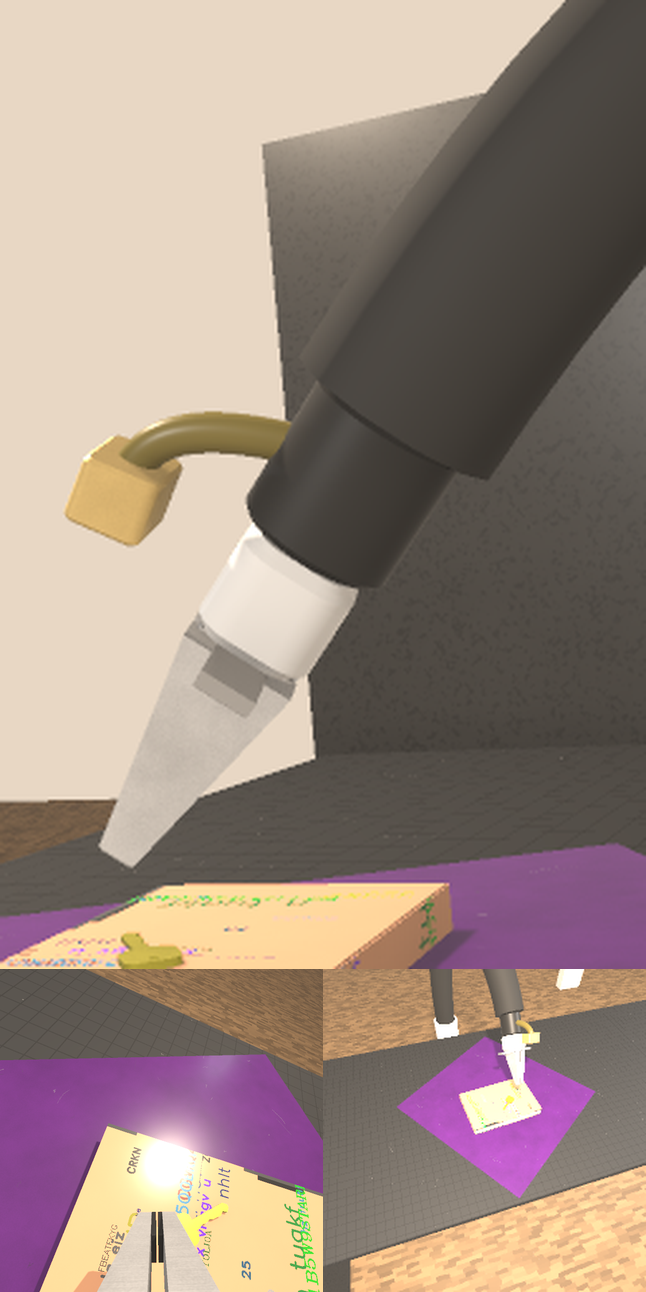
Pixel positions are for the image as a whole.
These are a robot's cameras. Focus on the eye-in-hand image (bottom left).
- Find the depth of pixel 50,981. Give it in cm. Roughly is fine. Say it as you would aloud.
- twenty-eight centimetres
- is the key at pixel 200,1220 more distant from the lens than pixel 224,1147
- no
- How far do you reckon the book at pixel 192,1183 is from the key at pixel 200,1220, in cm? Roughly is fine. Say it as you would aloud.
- three centimetres
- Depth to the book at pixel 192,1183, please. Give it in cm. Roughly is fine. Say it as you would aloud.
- eighteen centimetres
